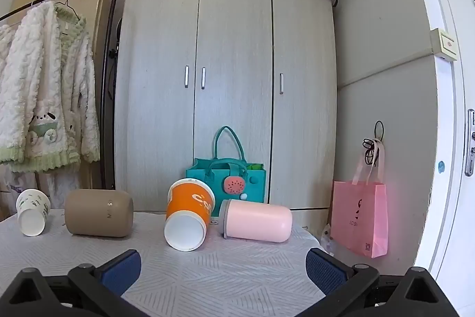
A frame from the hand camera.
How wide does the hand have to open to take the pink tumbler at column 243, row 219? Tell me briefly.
Probably around 59 mm.
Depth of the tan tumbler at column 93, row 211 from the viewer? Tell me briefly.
Maybe 356 mm.
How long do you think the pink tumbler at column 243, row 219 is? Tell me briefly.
115 mm.
